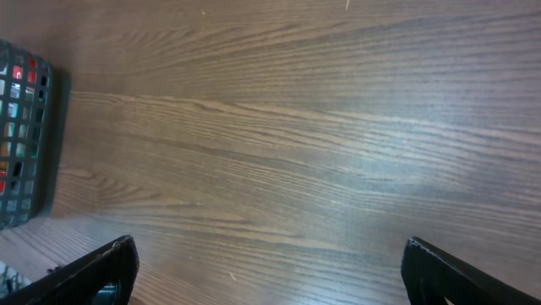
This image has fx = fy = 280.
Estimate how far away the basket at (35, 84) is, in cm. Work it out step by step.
Actual size ≈ 32.8 cm
Opposite edges: (35, 55), (35, 216)
Size in pixels = 216 − 55 = 161 px
Depth = focal length × actual size / size in pixels = 280 × 32.8 / 161 = 57.0 cm
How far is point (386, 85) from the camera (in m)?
0.33
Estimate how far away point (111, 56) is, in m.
0.56
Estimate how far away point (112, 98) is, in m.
0.54
